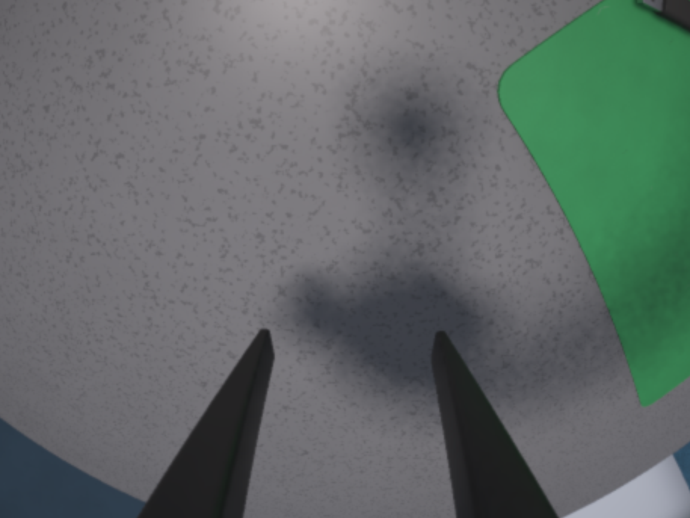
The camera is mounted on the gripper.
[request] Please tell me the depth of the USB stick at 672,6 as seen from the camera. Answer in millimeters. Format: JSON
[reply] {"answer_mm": 85}
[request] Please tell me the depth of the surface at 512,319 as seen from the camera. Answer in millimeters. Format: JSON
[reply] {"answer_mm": 188}
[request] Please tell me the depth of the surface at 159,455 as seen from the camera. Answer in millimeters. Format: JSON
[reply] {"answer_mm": 288}
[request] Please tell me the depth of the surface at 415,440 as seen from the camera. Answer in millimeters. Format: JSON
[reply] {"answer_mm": 254}
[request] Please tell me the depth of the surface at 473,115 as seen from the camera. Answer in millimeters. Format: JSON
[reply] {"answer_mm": 133}
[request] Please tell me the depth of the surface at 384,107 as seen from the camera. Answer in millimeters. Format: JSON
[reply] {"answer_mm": 133}
